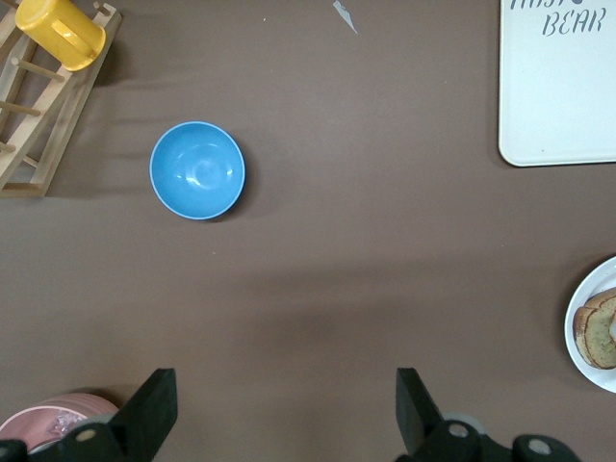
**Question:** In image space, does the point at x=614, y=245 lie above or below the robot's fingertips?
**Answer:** above

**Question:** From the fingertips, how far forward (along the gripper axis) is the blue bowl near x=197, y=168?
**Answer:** approx. 0.400 m

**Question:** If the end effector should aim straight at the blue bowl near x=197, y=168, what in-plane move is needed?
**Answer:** 0.158 m to the left / 0.126 m up

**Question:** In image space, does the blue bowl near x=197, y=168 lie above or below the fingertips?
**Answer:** above

